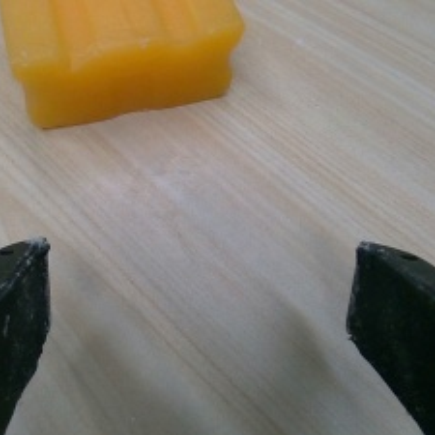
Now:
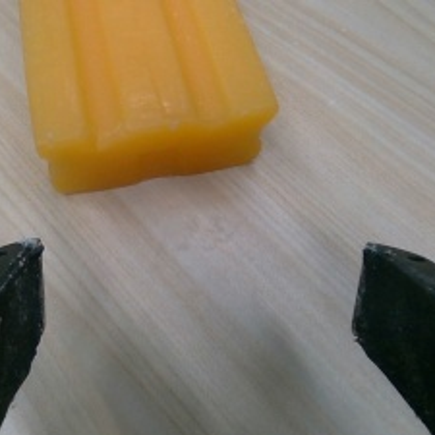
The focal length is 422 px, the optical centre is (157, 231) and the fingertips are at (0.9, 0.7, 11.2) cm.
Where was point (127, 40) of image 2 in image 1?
out of view
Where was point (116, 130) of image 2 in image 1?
[89, 50]
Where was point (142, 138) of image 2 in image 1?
[113, 57]
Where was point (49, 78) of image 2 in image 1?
[21, 6]
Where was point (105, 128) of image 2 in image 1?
[77, 48]
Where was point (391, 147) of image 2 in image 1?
[358, 78]
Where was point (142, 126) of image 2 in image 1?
[113, 45]
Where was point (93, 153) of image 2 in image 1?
[67, 75]
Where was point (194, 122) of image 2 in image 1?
[164, 41]
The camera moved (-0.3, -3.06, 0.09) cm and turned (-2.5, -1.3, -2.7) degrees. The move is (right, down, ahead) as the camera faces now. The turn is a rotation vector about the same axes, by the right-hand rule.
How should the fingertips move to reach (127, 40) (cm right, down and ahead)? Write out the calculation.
Match in image 1: out of view, so can't triangulate
Estimated depth ≈ 13.1 cm
Right of the camera = (x - centre x) * depth / focal length = (127 - 157) * 13.1 / 422 = -0.9 cm
Down from the camera = (y - centre y) * depth / focal length = (40 - 231) * 13.1 / 422 = -5.9 cm
From the fingertips = (right, down, depth) - fingertips = (-0.9, -5.9, 13.1) - (0.9, 0.7, 11.2) = (-1.8, -6.6, 1.9) cm
Would the fingertips close on that exact spot? no
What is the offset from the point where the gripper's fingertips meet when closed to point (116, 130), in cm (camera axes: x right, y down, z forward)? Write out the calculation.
Match in image 1: (89, 50)
Lens distortion: small
Without the rotation = (89, 50) rotated by (2.5, 1.3, 2.7) degrees = (107, 26)
Parallax in y = 26 - 130 = -104 px
Pixels from centre = 26 - 231 = -205 px
Depth = (focal length * move down - pixels from centre * move ahead) / parallax = (422 * (-3.06) - (-205) * 0.09) / (-104) = (-1291.32 - (-18.45)) / (-104) = -1272.87 / (-104) = 12.2 cm
Right of the camera = (x - centre x) * depth / focal length = (116 - 157) * 12.2 / 422 = -1.2 cm
Down from the camera = (y - centre y) * depth / focal length = (130 - 231) * 12.2 / 422 = -2.9 cm
From the fingertips = (right, down, depth) - fingertips = (-1.2, -2.9, 12.2) - (0.9, 0.7, 11.2) = (-2.1, -3.6, 1.0) cm
Would the fingertips close on that exact spot? no
